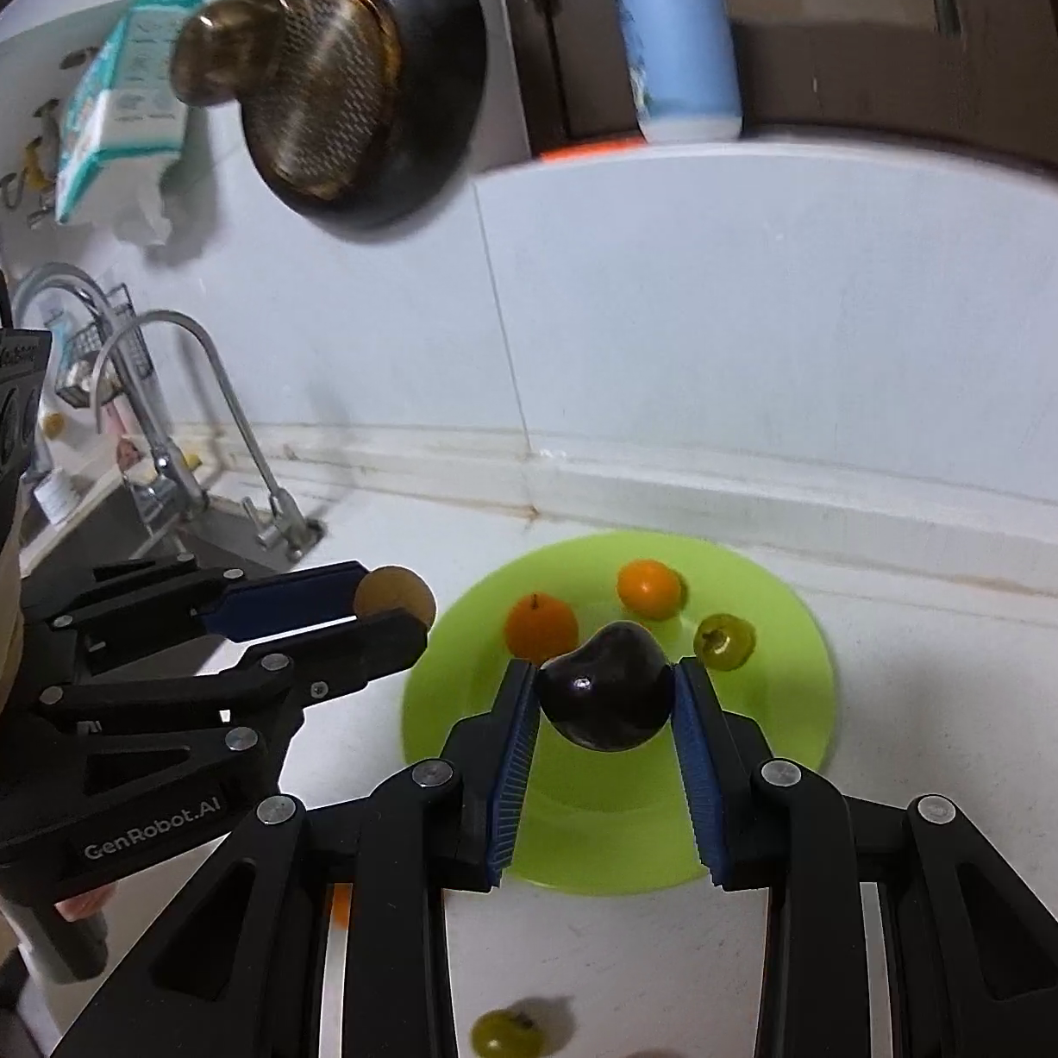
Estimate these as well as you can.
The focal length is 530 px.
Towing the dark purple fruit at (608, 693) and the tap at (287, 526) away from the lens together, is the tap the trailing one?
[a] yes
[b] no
b
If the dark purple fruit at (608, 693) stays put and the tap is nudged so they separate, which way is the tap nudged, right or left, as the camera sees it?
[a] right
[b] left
b
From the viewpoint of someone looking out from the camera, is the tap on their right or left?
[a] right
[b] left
b
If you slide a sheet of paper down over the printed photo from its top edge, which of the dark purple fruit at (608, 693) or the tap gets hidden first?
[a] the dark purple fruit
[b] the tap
b
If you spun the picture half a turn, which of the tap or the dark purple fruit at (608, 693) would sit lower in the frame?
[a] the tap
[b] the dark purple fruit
a
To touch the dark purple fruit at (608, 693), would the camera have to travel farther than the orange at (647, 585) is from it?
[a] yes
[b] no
b
